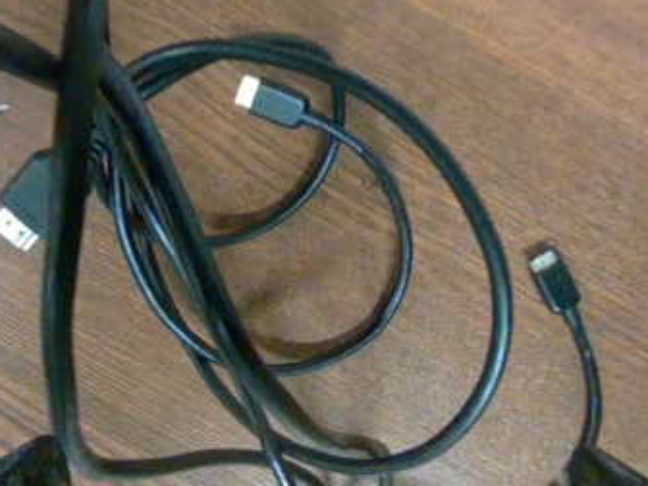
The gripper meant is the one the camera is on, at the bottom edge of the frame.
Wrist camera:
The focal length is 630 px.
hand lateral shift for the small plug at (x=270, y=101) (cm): 2.3 to the left
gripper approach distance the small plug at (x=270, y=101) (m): 0.199
